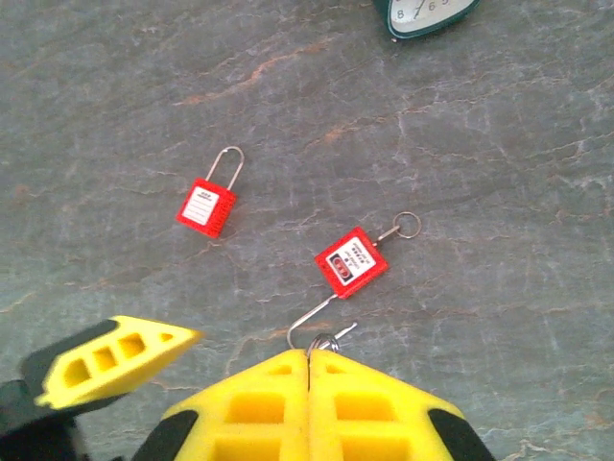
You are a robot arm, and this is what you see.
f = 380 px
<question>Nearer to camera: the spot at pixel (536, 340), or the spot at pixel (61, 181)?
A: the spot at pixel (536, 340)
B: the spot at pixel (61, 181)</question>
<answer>A</answer>
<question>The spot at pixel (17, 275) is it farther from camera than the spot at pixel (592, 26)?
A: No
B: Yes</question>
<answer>B</answer>
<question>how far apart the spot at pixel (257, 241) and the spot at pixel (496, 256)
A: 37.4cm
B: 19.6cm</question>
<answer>B</answer>
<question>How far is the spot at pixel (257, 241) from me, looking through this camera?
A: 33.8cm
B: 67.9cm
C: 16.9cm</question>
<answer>A</answer>
